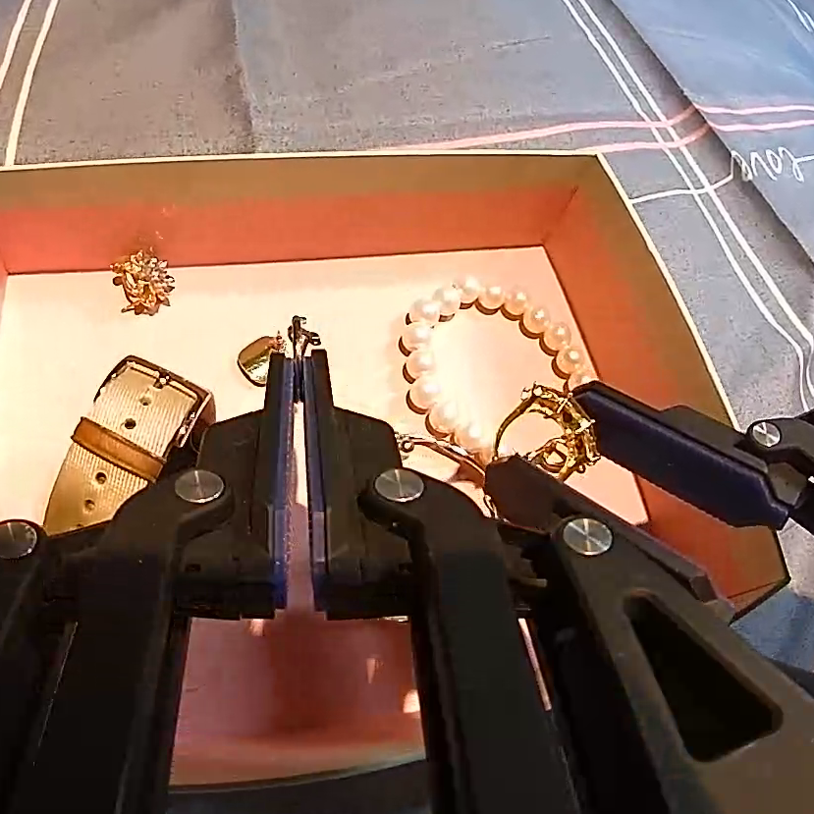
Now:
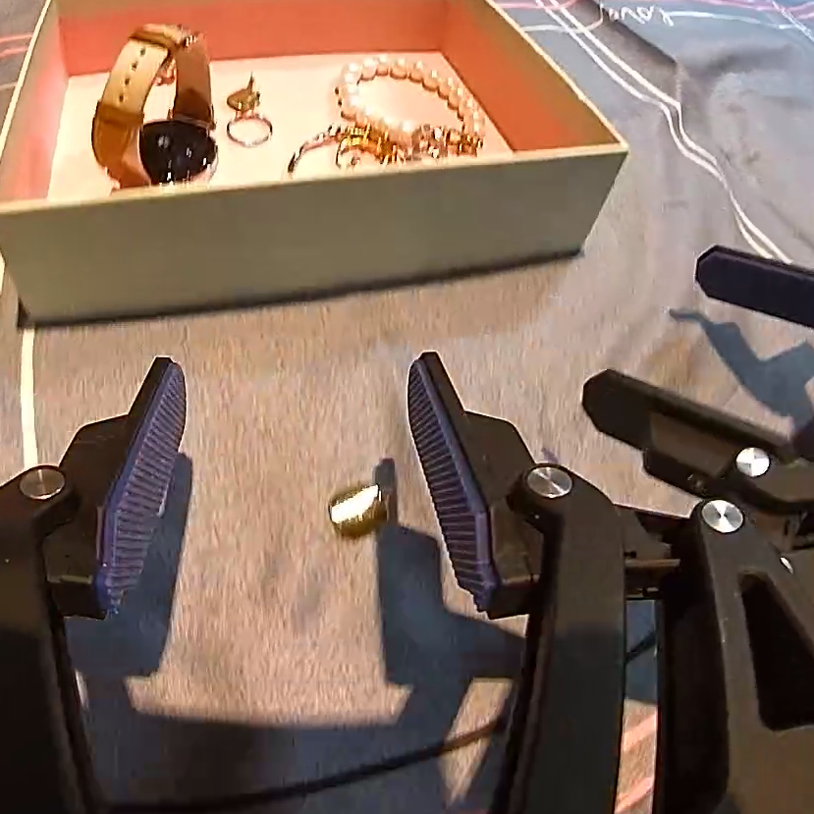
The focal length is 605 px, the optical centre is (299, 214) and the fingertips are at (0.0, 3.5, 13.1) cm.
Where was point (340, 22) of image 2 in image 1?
[414, 216]
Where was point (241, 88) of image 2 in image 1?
[263, 334]
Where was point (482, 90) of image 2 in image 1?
[590, 319]
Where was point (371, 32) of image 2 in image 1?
[455, 228]
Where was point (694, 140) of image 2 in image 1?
out of view
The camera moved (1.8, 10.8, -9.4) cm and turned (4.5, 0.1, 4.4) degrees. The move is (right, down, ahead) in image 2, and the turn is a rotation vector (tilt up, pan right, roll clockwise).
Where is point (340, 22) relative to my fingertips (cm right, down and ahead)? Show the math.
In image 1: (414, 216)
Lens distortion: small
Without the rotation = (414, 216) rotated by (-4.5, -0.1, -4.4) degrees = (415, 255)
Parallax in y = 255 - 22 = 233 px
Pixels from centre = 255 - 214 = 41 px
Depth = (focal length * move down - pixels from centre * move ahead) / parallax = (605 * 10.8 - 41 * (-9.4)) / 233 = (6534 - (-385.4)) / 233 = 6919.4 / 233 = 29.7 cm
Right of the camera ~ 2.1 cm
Down from the camera ~ -9.8 cm
Offset = (right, down, depth) - fingertips = (2.1, -9.8, 29.7) - (0.0, 3.5, 13.1) = (2.1, -13.3, 16.6) cm
If I closed now, would that point be between the fingertips? no
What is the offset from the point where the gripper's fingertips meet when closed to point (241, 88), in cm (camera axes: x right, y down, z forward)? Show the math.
In image 1: (263, 334)
Lens distortion: small
Without the rotation = (263, 334) rotated by (-4.5, -0.1, -4.4) degrees = (273, 387)
Parallax in y = 387 - 88 = 299 px
Pixels from centre = 387 - 214 = 173 px
Depth = (focal length * move down - pixels from centre * move ahead) / parallax = (605 * 10.8 - 173 * (-9.4)) / 299 = (6534 - (-1626.2)) / 299 = 8160.2 / 299 = 27.3 cm
Right of the camera = (x - centre x) * depth / focal length = (241 - 299) * 27.3 / 605 = -2.6 cm
Down from the camera = (y - centre y) * depth / focal length = (88 - 214) * 27.3 / 605 = -5.7 cm
Offset = (right, down, depth) - fingertips = (-2.6, -5.7, 27.3) - (0.0, 3.5, 13.1) = (-2.6, -9.2, 14.2) cm
If I closed now, would that point be between the fingertips? no
